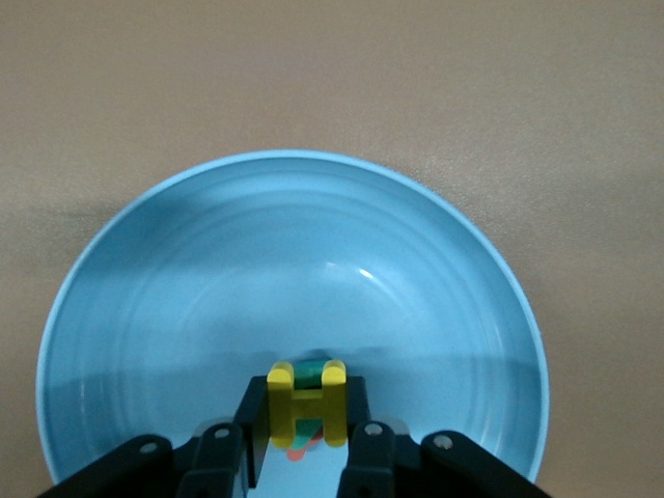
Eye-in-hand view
> From this vantage point, how far off is point [276, 188]? Round it.
6in
> Measure point [26, 459] to point [276, 188], straight line. Round it.
7in
> Let me check the distance from point [311, 463] to point [603, 388]. Round it.
5in
> How far is point [395, 87] to point [145, 145]? Round it.
4in
